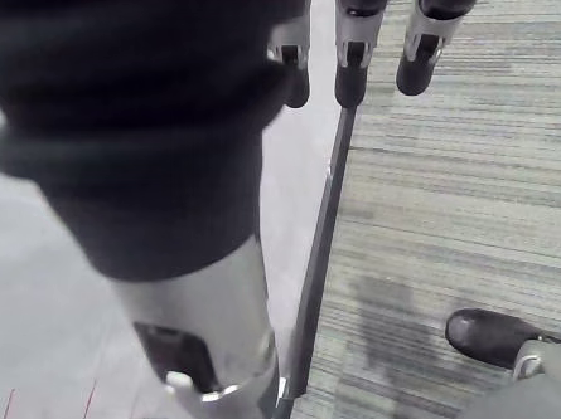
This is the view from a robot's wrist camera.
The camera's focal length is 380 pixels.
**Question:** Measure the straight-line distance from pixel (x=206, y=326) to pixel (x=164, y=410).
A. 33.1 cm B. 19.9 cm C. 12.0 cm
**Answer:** A

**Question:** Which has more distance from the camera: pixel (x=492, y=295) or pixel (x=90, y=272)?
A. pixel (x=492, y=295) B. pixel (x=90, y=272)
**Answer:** A

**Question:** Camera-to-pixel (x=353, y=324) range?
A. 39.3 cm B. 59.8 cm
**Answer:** B

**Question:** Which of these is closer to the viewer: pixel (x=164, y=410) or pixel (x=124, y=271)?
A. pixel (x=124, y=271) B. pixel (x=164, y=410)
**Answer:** A

